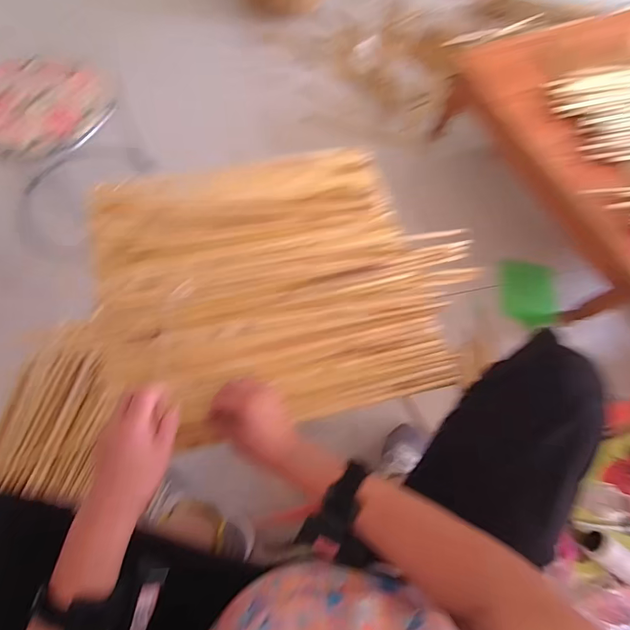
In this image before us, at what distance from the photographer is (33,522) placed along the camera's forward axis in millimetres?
579

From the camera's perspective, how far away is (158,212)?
1.879 ft

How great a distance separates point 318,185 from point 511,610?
59.1cm

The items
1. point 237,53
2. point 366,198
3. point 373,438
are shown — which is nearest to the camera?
point 366,198

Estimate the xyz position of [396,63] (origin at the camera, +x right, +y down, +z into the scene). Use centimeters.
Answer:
(26.2, -84.0, 129.9)

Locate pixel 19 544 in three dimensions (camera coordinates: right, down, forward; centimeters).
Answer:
(-45.9, 35.6, 56.2)

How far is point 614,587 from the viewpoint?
2.509ft

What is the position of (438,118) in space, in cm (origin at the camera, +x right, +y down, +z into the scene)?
(35.1, -57.3, 115.3)

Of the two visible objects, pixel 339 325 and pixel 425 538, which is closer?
pixel 425 538

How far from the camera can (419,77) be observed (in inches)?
52.62

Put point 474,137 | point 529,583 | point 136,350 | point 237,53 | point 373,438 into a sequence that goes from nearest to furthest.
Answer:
1. point 529,583
2. point 136,350
3. point 373,438
4. point 474,137
5. point 237,53

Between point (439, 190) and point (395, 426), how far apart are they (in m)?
0.70

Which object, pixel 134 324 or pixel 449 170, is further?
pixel 449 170

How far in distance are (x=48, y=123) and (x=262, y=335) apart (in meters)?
0.59

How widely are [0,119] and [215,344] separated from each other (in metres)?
0.62

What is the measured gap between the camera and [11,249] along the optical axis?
0.99m

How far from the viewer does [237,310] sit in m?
0.54

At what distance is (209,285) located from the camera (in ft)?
1.77

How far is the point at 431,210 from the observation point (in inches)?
47.60

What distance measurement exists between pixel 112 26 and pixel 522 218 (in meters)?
1.59

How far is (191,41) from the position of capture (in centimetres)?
123.3

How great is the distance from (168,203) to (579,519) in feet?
3.23

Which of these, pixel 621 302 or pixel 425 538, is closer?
pixel 425 538
